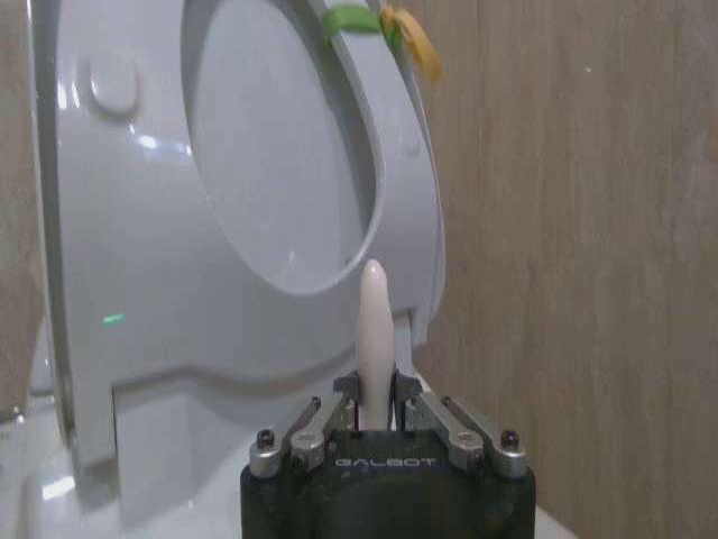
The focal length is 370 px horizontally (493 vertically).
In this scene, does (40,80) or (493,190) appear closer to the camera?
(40,80)

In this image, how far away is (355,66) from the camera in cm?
42.6

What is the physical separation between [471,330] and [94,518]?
66.7 centimetres

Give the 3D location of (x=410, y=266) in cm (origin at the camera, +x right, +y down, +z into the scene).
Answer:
(5.9, -0.5, 43.2)

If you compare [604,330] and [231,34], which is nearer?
[231,34]

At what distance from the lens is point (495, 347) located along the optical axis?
2.377 ft

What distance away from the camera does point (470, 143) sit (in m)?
0.75

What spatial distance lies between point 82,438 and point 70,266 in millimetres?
91

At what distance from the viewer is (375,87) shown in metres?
0.44

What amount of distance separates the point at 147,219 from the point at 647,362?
2.141 ft

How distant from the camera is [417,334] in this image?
45.7cm

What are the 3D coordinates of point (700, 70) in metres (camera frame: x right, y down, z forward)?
(0.452, -0.201, 0.474)

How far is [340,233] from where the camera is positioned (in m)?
0.44

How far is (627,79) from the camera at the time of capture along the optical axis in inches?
21.09

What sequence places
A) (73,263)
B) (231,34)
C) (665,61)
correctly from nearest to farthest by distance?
(73,263) → (231,34) → (665,61)

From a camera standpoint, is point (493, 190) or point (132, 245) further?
point (493, 190)

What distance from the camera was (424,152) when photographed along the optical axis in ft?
1.50

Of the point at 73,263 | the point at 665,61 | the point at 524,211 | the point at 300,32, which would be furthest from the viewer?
the point at 524,211

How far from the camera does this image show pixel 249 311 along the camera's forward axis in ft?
1.02

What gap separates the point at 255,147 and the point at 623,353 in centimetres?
57.9

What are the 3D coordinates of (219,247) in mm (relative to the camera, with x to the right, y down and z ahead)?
(-114, -15, 292)

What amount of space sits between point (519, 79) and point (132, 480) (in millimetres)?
722

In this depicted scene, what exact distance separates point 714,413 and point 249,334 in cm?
59.8
